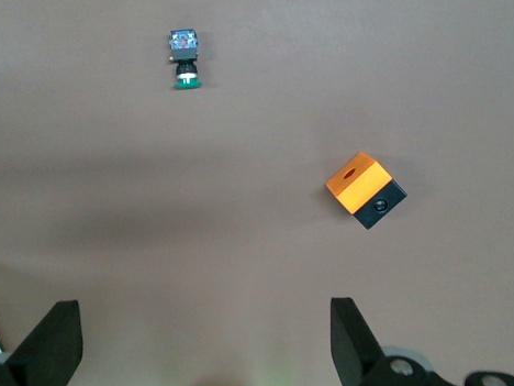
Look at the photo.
What is the separation between the fingertips and the orange block? (Unit: millimetres)
433 millimeters
